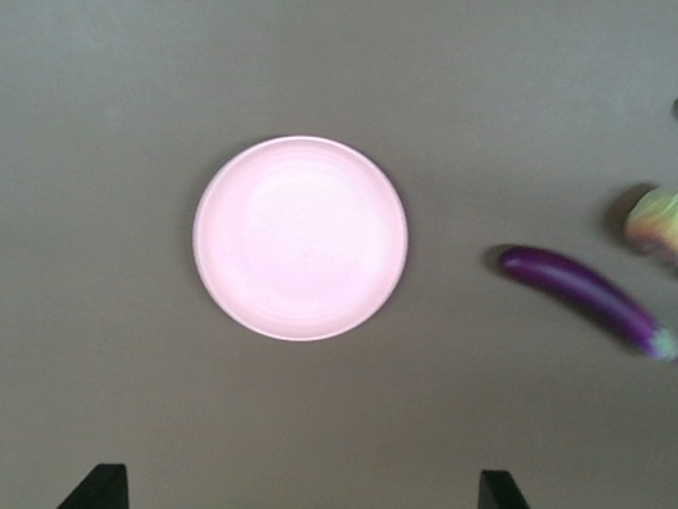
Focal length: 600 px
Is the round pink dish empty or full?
Empty

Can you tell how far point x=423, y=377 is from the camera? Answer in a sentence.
It's 0.635 m away.

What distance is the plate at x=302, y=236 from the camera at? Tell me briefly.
Somewhere near 0.579 m.

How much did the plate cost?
Can't tell from the photo

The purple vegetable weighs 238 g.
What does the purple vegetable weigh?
238 g

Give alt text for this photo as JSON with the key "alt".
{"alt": "A pink plate on a grey surface, with a purple eggplant and a partly visible yellow-green and reddish item to the right"}

